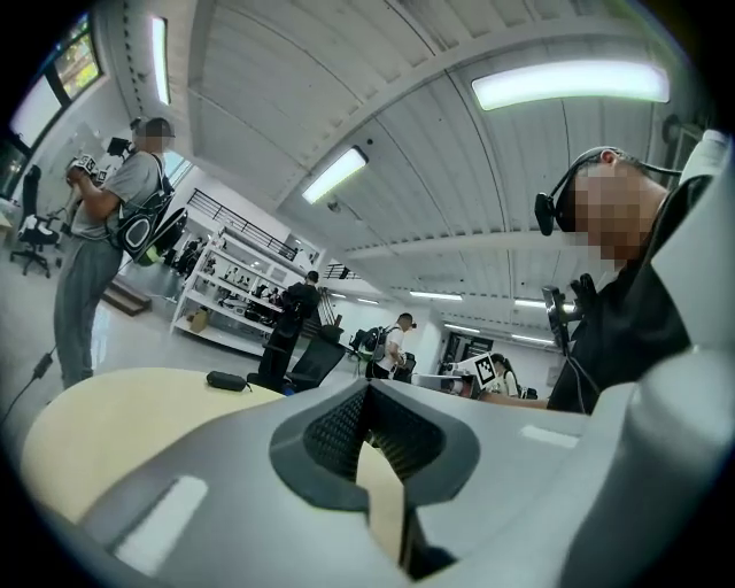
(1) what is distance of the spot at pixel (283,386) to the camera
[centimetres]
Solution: 129.4 centimetres
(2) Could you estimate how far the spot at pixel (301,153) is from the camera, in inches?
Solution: 70.1 inches
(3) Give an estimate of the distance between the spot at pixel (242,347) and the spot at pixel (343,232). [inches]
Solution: 114.2 inches
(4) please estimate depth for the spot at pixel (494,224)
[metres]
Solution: 1.801 metres
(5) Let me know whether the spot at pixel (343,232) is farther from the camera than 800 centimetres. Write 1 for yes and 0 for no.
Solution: 0
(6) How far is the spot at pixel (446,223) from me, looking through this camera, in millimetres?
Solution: 2151 millimetres
